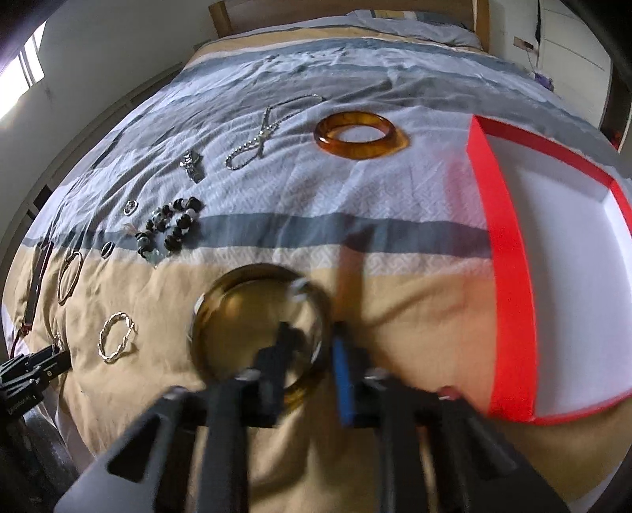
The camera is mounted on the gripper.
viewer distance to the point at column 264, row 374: 7.6 cm
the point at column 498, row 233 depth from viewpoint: 10.6 cm
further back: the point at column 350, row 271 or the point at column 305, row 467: the point at column 350, row 271
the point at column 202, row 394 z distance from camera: 6.6 cm
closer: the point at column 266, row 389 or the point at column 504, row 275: the point at column 266, row 389
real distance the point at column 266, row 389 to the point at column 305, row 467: 4.2 cm
